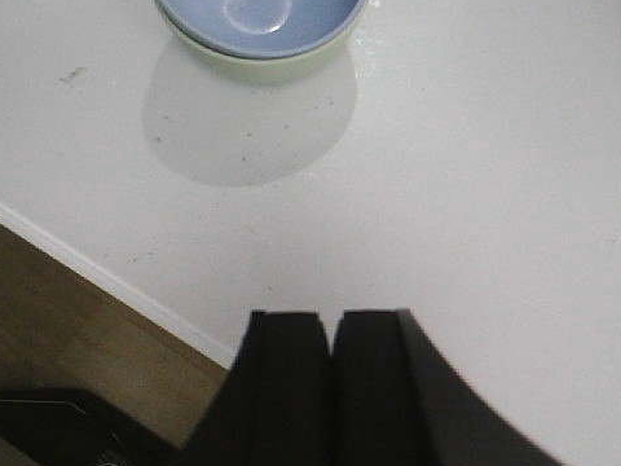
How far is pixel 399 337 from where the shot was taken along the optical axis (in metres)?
0.11

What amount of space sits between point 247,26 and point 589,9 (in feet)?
0.81

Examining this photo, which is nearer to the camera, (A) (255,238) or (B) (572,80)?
(A) (255,238)

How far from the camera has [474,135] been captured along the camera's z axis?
1.350 ft

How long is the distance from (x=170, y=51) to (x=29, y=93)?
9.3 centimetres

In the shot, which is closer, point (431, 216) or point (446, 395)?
point (446, 395)

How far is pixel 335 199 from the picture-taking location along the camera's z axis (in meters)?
0.39

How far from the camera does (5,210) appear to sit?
0.39m

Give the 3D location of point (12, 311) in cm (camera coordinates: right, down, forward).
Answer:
(-50.9, 13.2, 111.6)

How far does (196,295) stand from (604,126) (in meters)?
0.28

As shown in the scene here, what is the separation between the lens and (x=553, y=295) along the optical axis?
0.38m

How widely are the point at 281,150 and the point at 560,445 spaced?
23.1 cm

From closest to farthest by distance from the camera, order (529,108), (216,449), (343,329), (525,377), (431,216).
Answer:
(216,449)
(343,329)
(525,377)
(431,216)
(529,108)

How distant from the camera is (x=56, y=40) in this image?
0.42 m

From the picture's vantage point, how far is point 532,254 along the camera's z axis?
0.39m

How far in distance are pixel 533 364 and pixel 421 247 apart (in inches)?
3.53

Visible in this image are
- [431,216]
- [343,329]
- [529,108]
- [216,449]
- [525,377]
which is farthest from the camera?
[529,108]

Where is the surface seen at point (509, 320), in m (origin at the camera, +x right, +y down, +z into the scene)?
(0.115, 0.050, 0.373)

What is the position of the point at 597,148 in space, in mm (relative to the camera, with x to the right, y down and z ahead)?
(187, -55, 412)

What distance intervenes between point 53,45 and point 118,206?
126 millimetres

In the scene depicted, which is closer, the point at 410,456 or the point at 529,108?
the point at 410,456

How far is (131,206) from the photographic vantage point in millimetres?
387

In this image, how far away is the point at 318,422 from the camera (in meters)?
0.09
